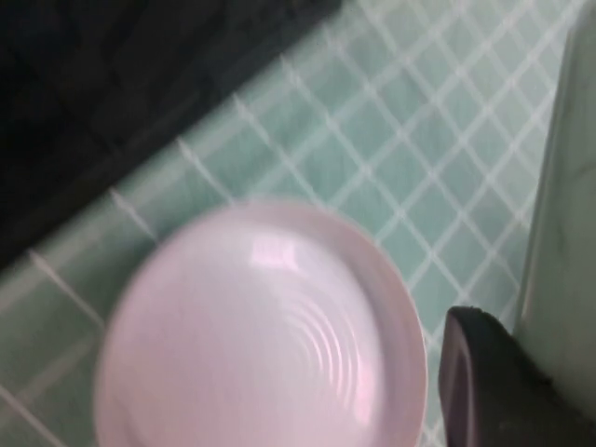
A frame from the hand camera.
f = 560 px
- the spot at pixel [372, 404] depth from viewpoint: 33 centimeters
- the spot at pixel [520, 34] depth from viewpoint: 48 centimeters
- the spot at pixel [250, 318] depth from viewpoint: 30 centimeters
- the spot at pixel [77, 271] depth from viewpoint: 26 centimeters
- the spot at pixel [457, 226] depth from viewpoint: 40 centimeters
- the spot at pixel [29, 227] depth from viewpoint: 25 centimeters
